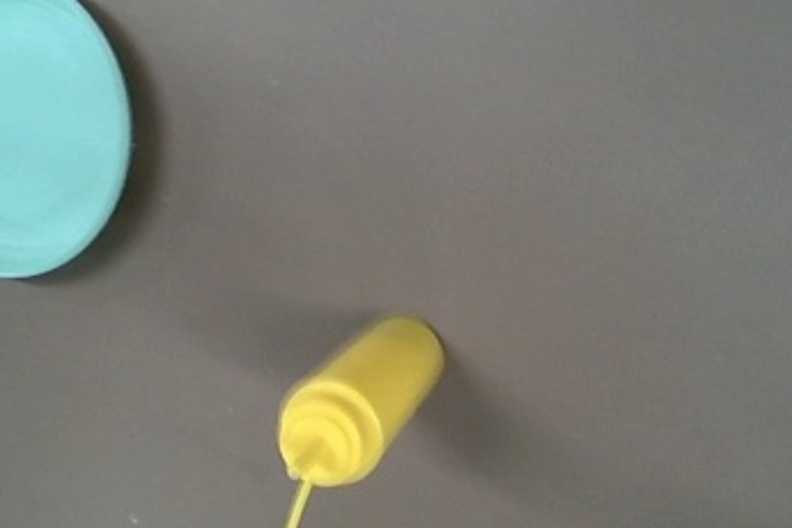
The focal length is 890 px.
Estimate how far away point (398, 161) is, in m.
0.505
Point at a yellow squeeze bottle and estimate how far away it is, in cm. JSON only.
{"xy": [352, 407], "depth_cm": 38.5}
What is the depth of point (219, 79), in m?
0.535
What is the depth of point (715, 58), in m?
0.441
